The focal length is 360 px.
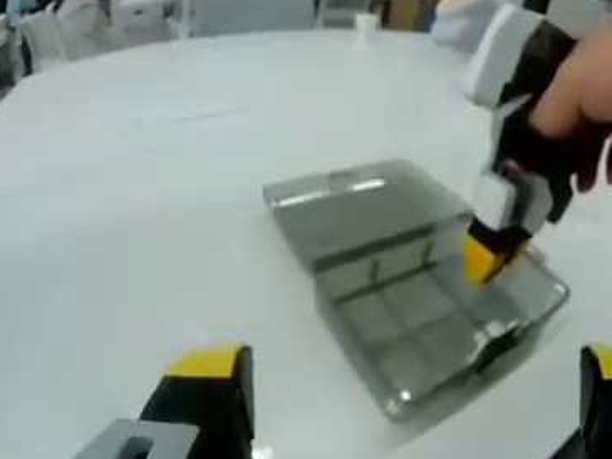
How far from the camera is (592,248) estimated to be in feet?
1.010

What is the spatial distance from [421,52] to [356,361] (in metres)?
0.966

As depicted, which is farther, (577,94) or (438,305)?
(438,305)

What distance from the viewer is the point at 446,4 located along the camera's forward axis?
172mm

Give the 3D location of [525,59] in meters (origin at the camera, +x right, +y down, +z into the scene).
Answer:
(0.110, -0.090, 0.145)

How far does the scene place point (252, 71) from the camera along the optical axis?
2.288 feet

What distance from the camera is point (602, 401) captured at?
6.1cm

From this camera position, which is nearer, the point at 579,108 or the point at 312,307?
the point at 579,108

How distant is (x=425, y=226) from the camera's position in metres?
0.280

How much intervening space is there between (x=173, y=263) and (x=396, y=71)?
0.669m

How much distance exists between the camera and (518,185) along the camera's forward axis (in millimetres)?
166

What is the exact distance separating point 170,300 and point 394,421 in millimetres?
191

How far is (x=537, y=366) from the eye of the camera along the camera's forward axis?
0.217 meters

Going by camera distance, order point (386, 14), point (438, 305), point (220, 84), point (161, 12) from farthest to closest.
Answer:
point (386, 14) → point (161, 12) → point (220, 84) → point (438, 305)

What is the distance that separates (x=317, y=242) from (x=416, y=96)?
1.530 ft

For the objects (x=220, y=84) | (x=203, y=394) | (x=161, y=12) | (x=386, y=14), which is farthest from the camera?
(x=386, y=14)

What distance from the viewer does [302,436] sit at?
198 millimetres

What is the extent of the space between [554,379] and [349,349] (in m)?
0.158

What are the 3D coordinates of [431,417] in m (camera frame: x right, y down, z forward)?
(0.073, 0.126, 0.201)

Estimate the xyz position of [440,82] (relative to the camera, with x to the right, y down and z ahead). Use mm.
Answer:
(284, -326, 700)

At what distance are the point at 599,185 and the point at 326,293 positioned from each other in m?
0.474

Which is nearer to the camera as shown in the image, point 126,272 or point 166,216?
point 126,272

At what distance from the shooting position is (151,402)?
8.8 centimetres
